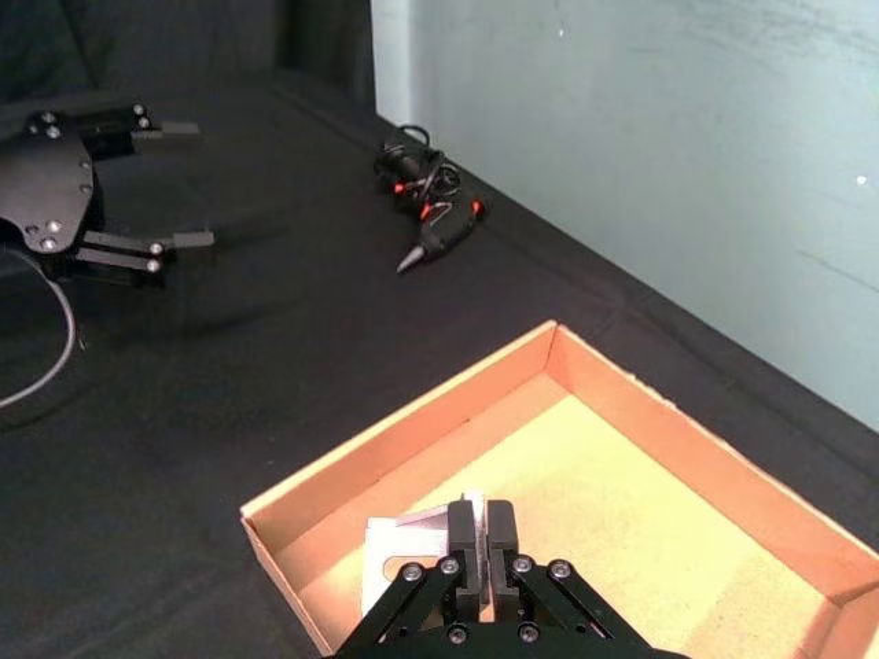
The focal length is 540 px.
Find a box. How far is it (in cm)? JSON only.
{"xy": [716, 562], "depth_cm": 26.3}
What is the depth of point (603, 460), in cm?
30.2
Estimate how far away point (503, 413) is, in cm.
31.9
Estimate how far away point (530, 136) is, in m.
0.822
